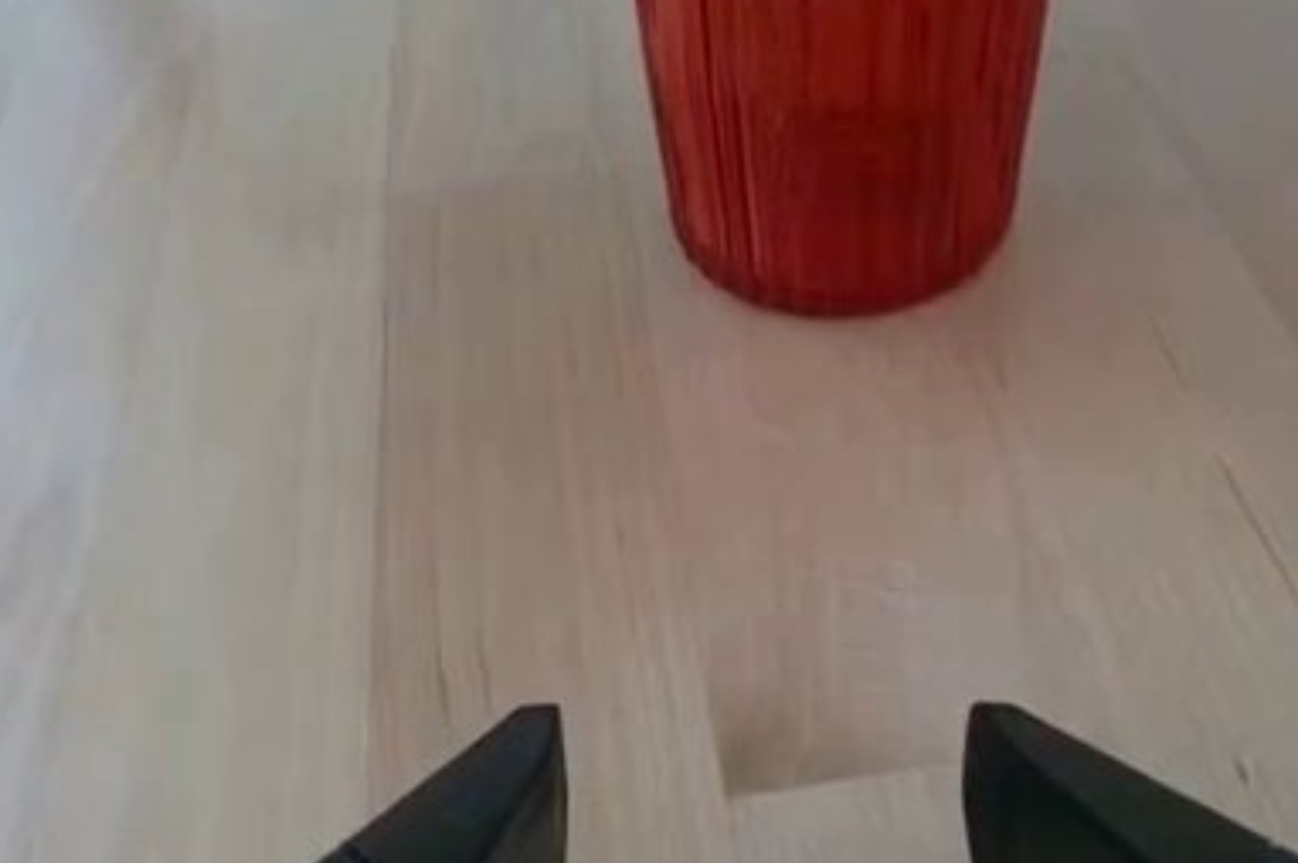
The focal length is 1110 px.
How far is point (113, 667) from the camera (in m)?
0.164
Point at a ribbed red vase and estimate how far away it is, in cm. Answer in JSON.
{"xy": [844, 69], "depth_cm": 14.8}
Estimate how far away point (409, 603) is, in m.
0.162
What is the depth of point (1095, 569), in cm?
14.9
